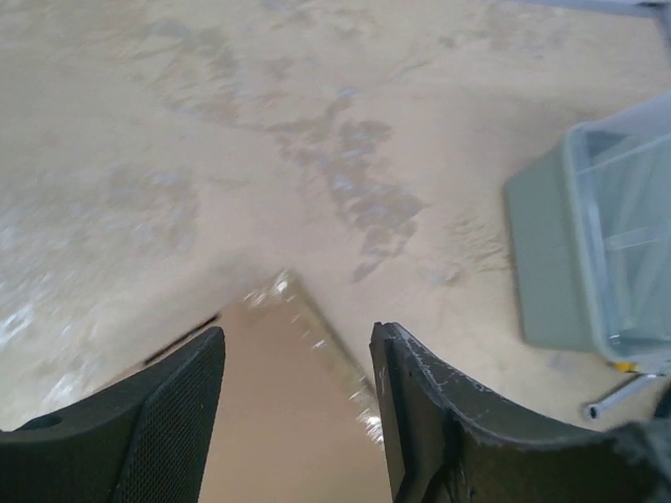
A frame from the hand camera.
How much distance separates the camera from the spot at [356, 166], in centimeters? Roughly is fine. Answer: 45 centimeters
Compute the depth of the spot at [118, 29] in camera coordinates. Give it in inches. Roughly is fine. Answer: 16 inches
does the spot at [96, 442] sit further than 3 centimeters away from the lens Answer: Yes
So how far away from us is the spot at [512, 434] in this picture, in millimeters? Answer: 65 millimeters
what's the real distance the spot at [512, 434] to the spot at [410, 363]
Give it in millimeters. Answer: 45 millimeters
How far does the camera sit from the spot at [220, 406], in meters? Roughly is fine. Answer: 0.30 meters
